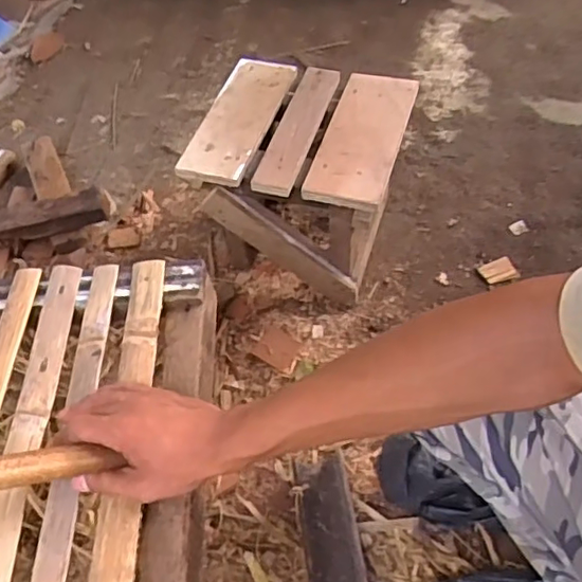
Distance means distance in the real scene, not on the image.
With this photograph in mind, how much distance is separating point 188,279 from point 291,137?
1.289 ft

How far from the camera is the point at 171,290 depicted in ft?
2.037

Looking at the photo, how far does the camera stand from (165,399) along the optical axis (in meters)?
0.505

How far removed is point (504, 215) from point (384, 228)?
0.780ft

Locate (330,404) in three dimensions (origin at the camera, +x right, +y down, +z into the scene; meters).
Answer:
(0.027, 0.078, 0.428)

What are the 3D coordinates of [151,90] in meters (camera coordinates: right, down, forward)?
(-0.323, -0.466, 1.443)

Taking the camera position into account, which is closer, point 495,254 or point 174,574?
point 174,574

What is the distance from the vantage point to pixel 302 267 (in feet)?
3.360

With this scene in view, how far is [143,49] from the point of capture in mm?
1535

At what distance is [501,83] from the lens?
1496 mm

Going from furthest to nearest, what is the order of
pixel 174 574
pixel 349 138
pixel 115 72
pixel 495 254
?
1. pixel 115 72
2. pixel 495 254
3. pixel 349 138
4. pixel 174 574

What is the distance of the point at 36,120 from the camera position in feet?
4.605

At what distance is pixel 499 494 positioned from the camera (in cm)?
61.0

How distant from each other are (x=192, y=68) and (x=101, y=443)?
1246 millimetres

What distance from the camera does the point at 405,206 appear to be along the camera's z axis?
1213 mm

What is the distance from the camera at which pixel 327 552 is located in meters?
0.795

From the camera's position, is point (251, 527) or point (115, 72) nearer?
point (251, 527)

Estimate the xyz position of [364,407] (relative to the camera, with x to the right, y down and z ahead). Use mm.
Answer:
(49, 78, 417)

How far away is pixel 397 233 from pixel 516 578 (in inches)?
25.15

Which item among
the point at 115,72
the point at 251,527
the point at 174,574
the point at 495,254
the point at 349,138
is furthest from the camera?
the point at 115,72

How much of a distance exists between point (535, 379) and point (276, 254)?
0.694 metres

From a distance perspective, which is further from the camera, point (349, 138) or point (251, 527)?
point (349, 138)

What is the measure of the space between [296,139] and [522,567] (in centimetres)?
64.9
